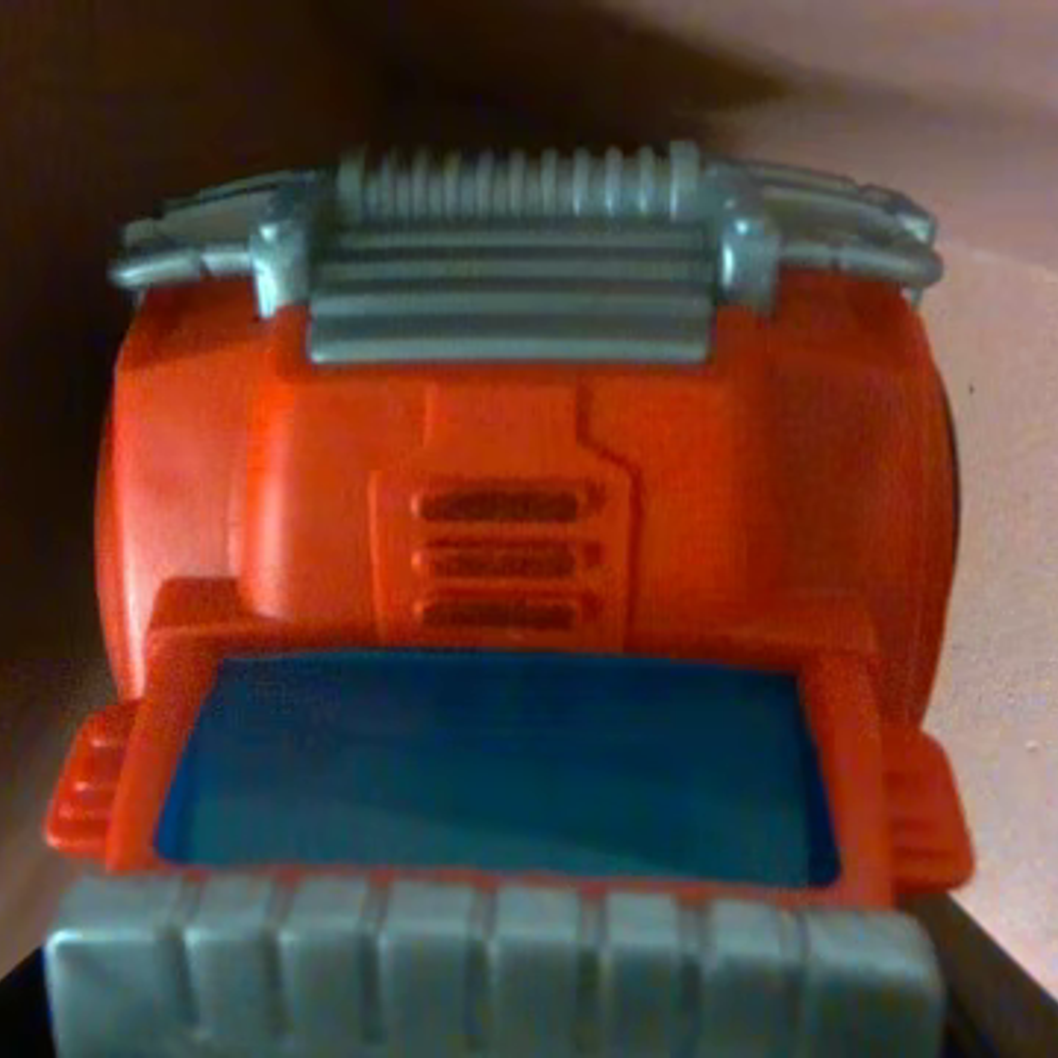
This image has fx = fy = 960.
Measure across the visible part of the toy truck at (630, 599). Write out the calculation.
Real size ≈ 6.3 cm
Opposite edges: (101, 599), (944, 599)
Size in pixels = 944 - 101 = 843 px
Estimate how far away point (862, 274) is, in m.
0.071
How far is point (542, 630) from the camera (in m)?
0.064
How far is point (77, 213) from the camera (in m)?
0.075
